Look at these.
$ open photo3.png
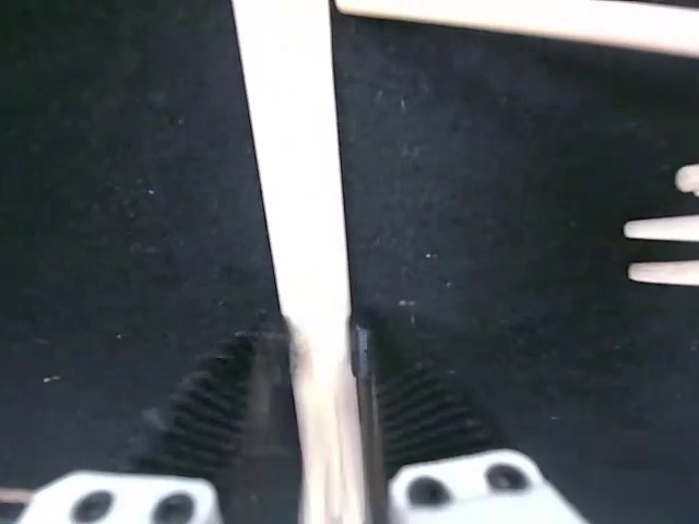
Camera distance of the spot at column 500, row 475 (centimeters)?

Somewhere near 8.0cm.

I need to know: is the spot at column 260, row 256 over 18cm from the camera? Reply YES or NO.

NO

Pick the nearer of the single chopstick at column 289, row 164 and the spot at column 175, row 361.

The single chopstick at column 289, row 164 is the nearer one.

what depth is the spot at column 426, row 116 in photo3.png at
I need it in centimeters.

The camera is 10.3cm from the spot at column 426, row 116 in photo3.png.

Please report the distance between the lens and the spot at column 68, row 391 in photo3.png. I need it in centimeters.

13.1cm from the camera.

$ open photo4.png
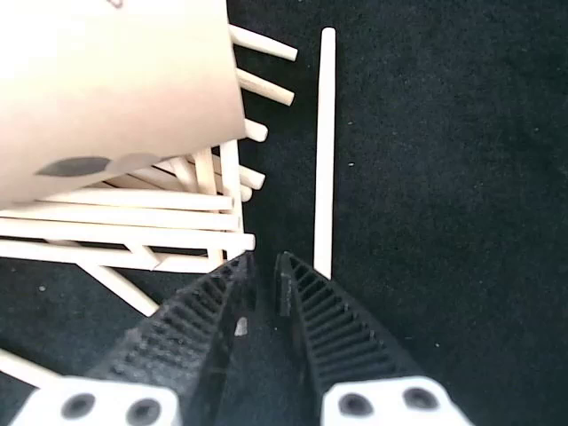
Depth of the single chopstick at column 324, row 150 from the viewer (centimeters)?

It's roughly 13.8cm from the lens.

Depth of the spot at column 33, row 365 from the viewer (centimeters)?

Looks like 14.2cm.

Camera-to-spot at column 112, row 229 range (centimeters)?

The depth is 12.3cm.

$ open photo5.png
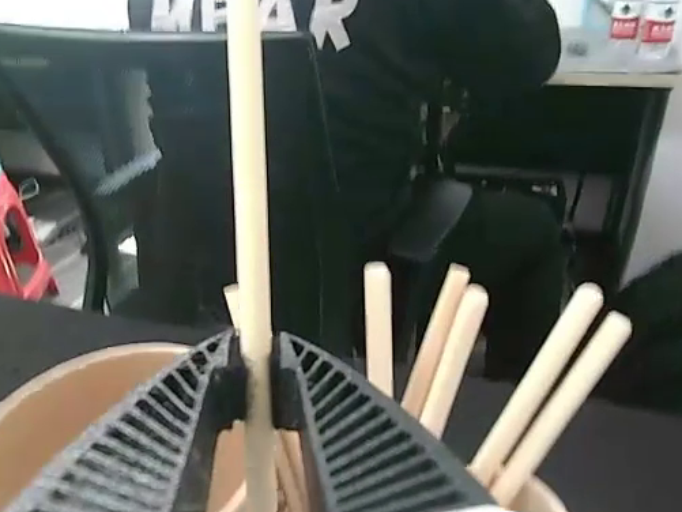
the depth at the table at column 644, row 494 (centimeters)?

That's 33.1cm.

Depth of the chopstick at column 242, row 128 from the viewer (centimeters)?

13.2cm or so.

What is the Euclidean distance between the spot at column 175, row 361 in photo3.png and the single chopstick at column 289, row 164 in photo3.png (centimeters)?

Just about 6.1cm.

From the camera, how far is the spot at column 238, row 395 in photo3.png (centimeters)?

Approximately 9.9cm.

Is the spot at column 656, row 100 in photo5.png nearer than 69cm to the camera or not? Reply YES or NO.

NO

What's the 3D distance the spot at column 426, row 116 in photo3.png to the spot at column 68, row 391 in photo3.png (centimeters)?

About 11.4cm apart.

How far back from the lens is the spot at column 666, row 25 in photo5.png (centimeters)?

I'd estimate 136.2cm.

